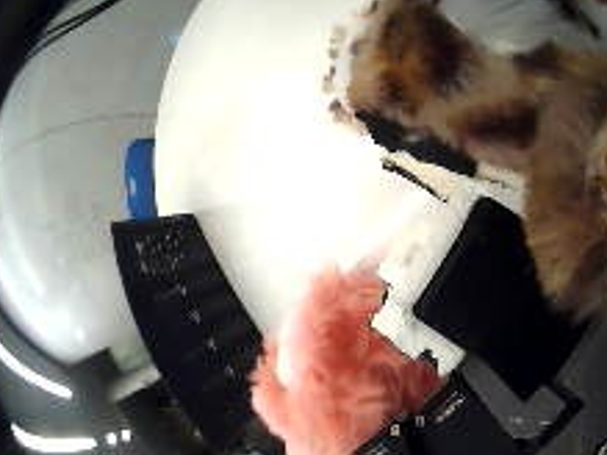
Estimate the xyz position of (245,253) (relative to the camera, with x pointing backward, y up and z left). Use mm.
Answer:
(-247, -30, 69)

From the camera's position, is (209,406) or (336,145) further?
(209,406)

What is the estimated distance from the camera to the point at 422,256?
0.337 feet

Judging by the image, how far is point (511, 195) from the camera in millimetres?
66

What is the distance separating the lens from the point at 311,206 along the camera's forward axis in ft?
0.521

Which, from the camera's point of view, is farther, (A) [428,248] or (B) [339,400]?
(A) [428,248]

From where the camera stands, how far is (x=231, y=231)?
0.263 metres

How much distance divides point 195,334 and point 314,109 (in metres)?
0.262

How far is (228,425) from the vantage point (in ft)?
0.541

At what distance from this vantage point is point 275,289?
21.8 cm

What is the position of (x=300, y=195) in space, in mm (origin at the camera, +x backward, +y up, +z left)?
(-165, 25, 3)

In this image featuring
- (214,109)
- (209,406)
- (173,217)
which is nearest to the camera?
(209,406)

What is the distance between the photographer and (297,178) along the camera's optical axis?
165 mm

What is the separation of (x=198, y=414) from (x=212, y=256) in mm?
212

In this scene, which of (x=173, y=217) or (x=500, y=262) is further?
(x=173, y=217)

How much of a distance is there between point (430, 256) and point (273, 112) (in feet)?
0.557

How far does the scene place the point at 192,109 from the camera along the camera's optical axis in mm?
322

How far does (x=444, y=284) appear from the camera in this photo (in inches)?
3.62

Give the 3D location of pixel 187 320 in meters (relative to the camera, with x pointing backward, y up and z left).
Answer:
(-0.230, -0.106, 0.147)

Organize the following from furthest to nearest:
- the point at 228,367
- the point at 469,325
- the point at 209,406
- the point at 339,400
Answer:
1. the point at 228,367
2. the point at 209,406
3. the point at 469,325
4. the point at 339,400

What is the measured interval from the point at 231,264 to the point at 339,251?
0.186 m

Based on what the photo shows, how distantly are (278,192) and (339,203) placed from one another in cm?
6.6

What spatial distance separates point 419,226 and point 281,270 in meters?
0.138
